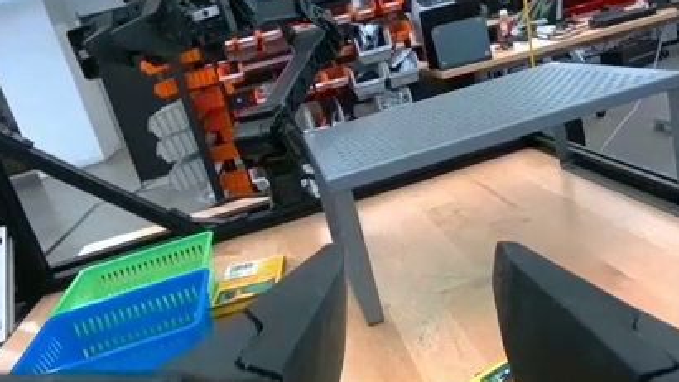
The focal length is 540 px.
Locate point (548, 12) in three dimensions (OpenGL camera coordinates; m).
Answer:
(1.310, 1.117, -3.237)

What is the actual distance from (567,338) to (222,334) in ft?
0.153

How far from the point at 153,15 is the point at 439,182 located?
42.9 cm

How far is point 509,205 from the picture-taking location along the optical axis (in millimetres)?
610

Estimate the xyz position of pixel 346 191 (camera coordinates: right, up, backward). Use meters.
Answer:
(0.006, 0.000, -0.420)

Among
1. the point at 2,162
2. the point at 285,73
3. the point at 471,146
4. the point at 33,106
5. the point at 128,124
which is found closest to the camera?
the point at 471,146

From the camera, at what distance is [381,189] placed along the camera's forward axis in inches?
31.02

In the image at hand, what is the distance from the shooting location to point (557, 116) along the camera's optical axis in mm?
427

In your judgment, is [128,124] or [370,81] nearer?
[370,81]

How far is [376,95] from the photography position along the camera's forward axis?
2.435 m

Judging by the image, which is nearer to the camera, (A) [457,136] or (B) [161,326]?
(A) [457,136]

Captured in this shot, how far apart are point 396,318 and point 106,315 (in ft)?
0.903

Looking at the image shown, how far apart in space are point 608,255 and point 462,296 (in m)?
0.132

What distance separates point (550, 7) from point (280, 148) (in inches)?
122.81

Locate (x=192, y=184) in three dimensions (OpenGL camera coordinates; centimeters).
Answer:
(-82.4, 4.0, -307.7)

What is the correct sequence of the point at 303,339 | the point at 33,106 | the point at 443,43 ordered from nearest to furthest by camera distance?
the point at 303,339
the point at 443,43
the point at 33,106

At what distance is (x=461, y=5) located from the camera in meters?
2.286

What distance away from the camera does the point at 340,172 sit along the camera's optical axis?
418 millimetres

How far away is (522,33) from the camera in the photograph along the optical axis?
2596 millimetres

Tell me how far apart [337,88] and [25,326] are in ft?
6.327

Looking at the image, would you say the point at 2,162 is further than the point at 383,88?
No

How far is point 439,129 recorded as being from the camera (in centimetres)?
46.1

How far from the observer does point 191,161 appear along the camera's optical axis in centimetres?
302.8
